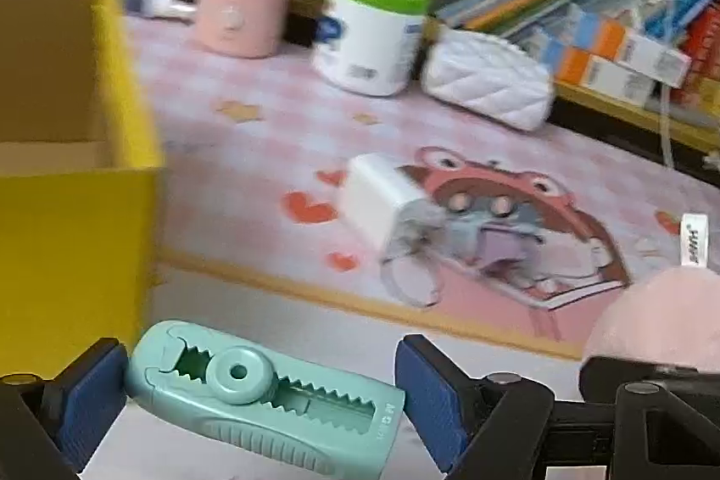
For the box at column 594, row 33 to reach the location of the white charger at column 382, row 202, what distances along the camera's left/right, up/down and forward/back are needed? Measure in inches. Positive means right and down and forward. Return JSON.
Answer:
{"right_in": -11.6, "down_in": 7.2, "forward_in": -9.8}
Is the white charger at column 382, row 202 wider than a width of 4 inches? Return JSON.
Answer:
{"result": false}
